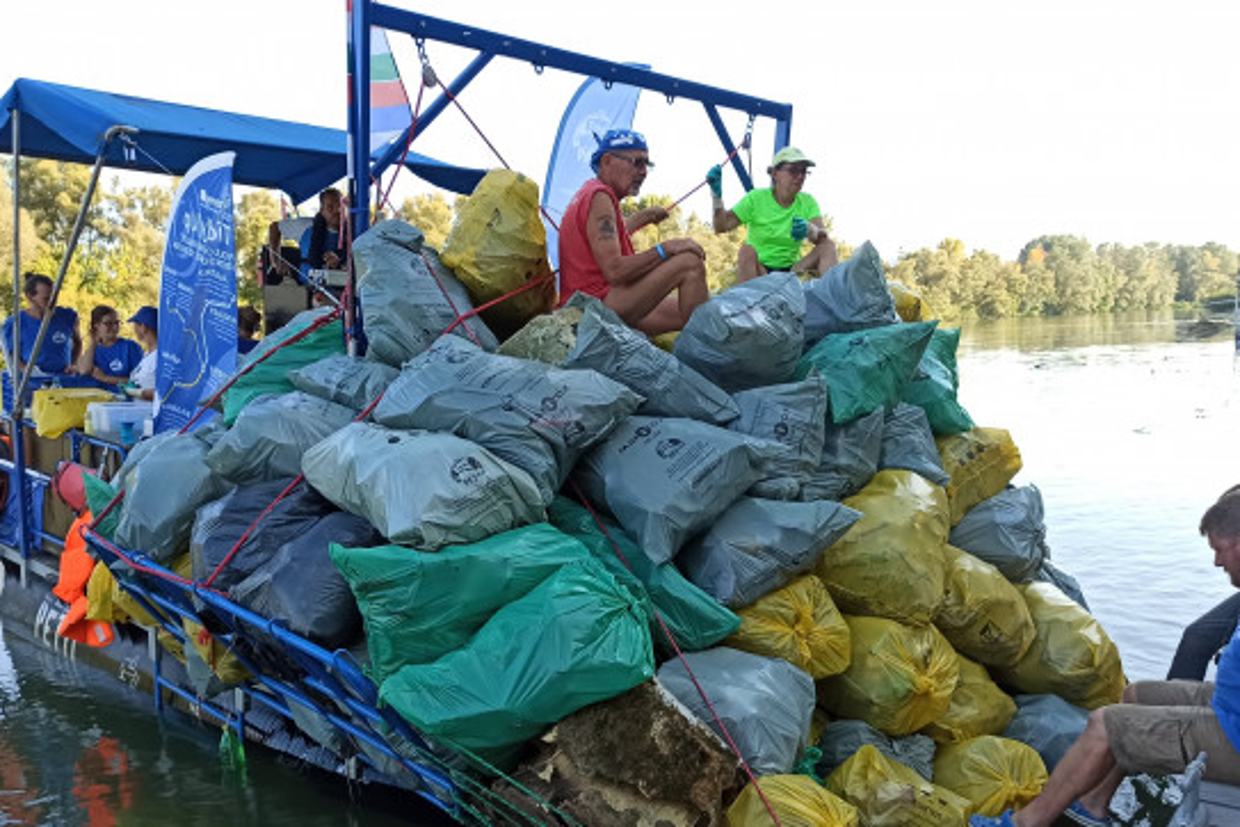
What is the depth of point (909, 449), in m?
4.219
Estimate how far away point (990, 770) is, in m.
3.590
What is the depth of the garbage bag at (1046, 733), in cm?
397.3
